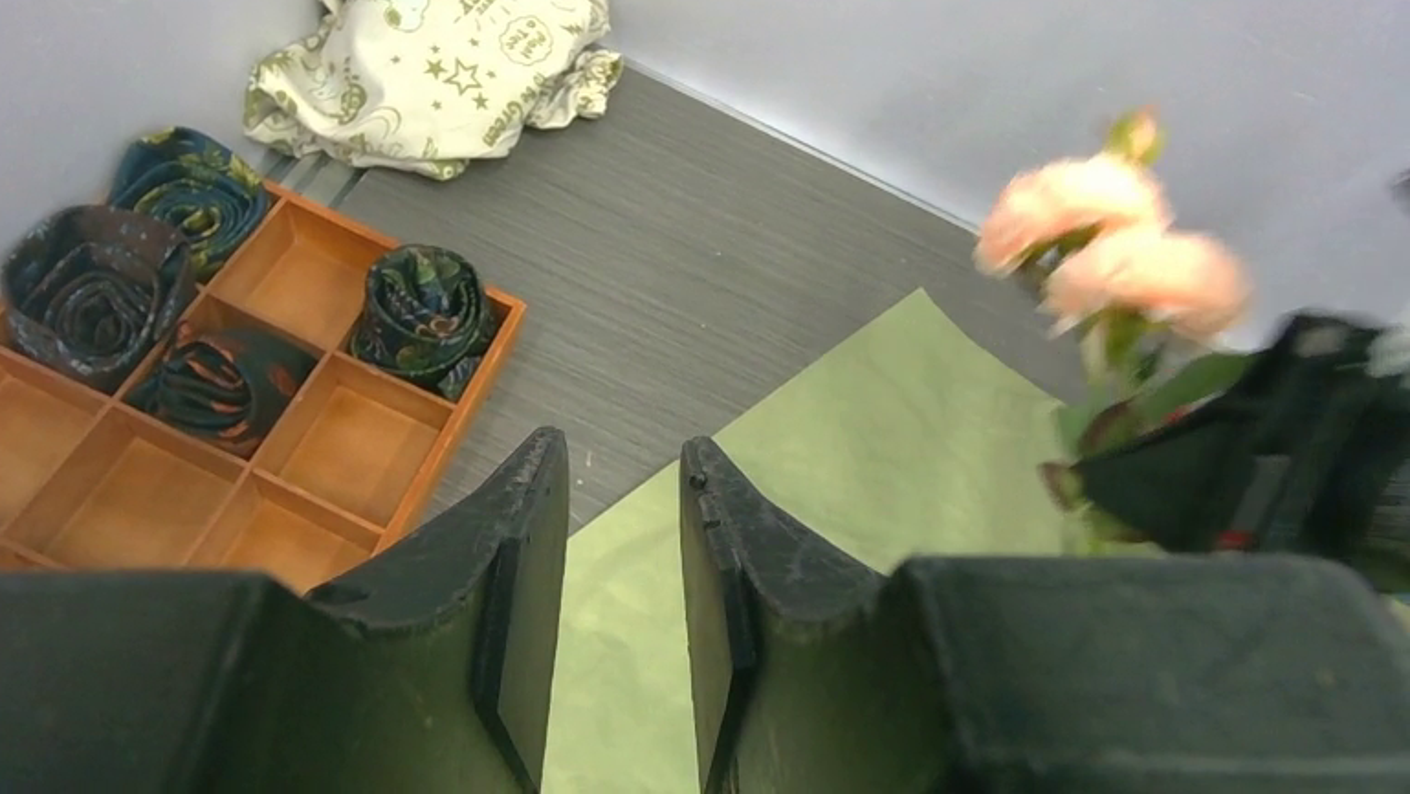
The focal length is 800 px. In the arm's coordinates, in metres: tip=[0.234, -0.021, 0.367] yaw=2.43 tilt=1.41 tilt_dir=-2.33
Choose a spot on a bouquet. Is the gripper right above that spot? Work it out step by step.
Bouquet: pixel (1137, 285)
Spot straight below the gripper: (464, 701)
Error right in the picture ≈ 0.237 m
Error up in the picture ≈ 0.131 m
Picture right, in the arm's axes = (cos(yaw), sin(yaw)) = (cos(2.43), sin(2.43)) = (-0.757, 0.653)
Picture up, in the arm's axes = (-sin(yaw), cos(yaw)) = (-0.653, -0.757)
Move = error right × picture right + error up × picture up = 0.237 × (-0.757, 0.653) + 0.131 × (-0.653, -0.757) = (-0.265, 0.056) m
New position = tip + move = (0.234, -0.021) + (-0.265, 0.056) = (-0.031, 0.035) m
Length of the move = √((-0.265)² + 0.056²) = 0.271 m
Lined up (within 0.02 m)? 0.271 ≥ 0.02, so no
